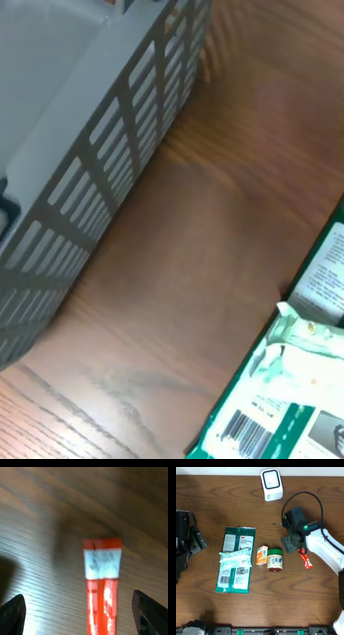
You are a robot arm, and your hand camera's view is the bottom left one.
| left or right the narrow red stick packet seen at (102,569) | right |
| gripper advance to level with the narrow red stick packet seen at (102,569) | 1.6 inches |
